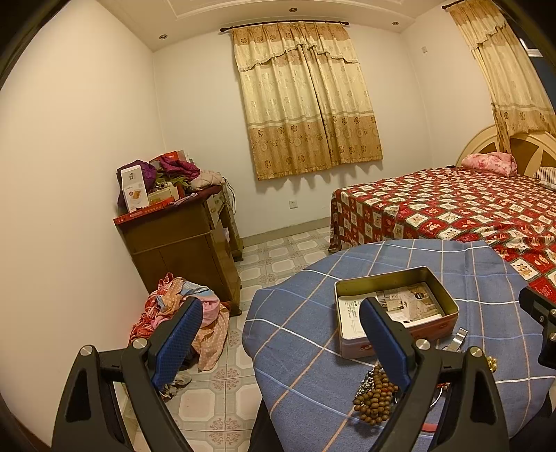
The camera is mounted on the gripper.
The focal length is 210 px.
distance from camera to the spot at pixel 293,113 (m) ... 1.96
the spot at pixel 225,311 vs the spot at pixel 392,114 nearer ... spot at pixel 225,311
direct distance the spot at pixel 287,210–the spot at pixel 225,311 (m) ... 1.47
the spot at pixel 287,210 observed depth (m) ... 2.40
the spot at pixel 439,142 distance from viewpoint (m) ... 2.07
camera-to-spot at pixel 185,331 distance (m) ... 0.09
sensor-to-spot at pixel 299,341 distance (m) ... 0.32
